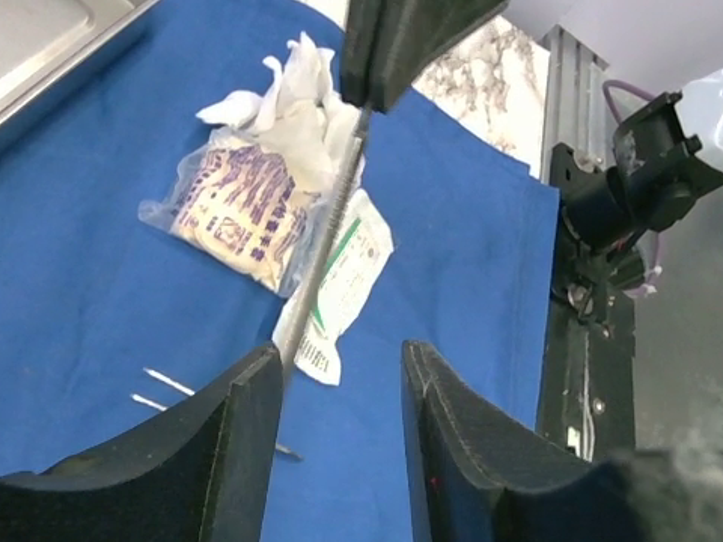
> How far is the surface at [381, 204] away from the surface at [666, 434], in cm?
33.0 centimeters.
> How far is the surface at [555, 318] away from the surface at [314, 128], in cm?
26.6 centimeters.
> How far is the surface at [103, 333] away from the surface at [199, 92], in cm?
18.4 centimeters.
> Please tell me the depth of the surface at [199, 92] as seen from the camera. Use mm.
403 millimeters.
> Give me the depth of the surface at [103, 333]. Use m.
0.304 meters.
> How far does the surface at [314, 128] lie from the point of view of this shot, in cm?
39.0 centimeters.
